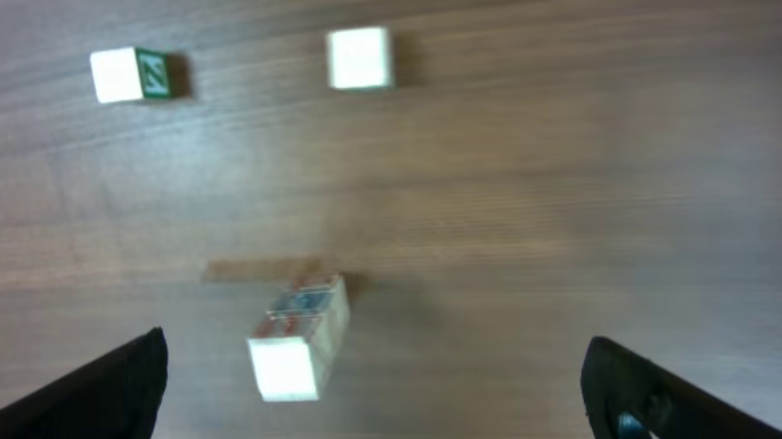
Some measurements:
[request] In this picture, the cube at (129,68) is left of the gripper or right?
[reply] left
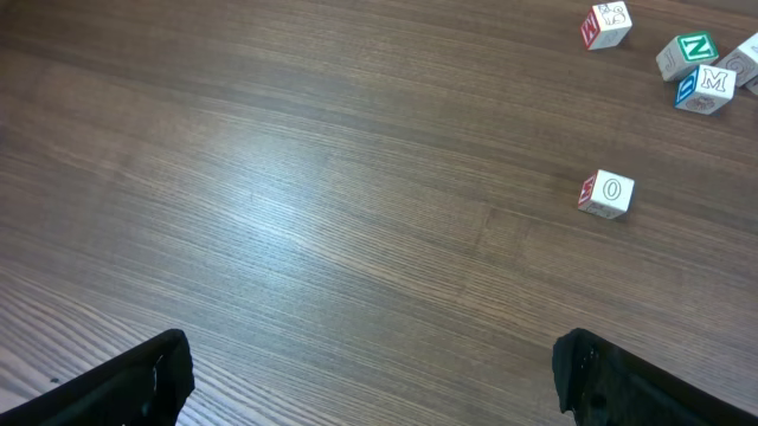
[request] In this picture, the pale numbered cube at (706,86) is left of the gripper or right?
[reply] right
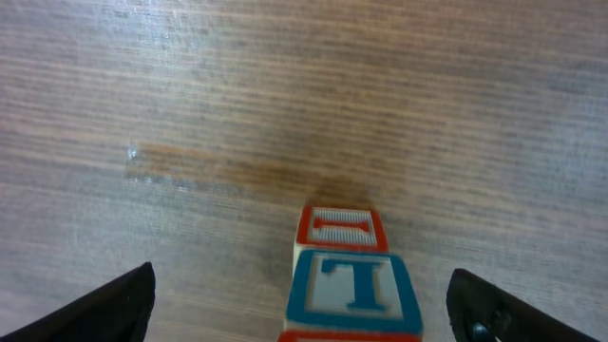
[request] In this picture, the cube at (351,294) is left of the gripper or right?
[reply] right
